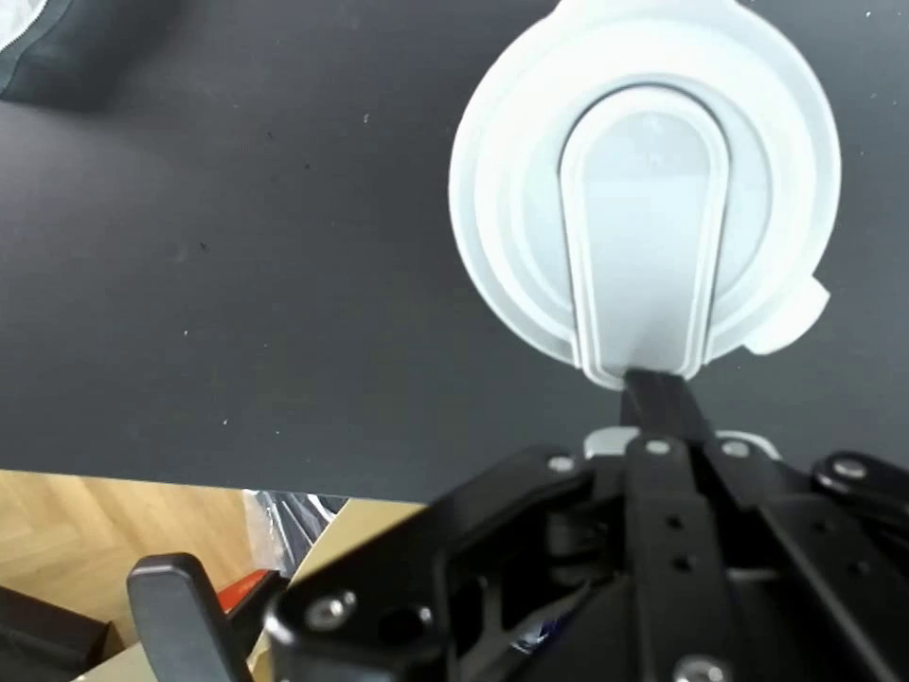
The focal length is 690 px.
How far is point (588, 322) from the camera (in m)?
0.16
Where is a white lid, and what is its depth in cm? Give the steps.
Location: (645, 164)
Edge pixels: (450, 194), (838, 194)
Size in the image = 838 - 450 = 388 px
Real size ~ 8.6 cm
Depth = focal length * real size / size in the image = 690 * 8.6 / 388 = 15.3 cm
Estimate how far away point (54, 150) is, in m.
0.40
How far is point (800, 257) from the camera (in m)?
0.16
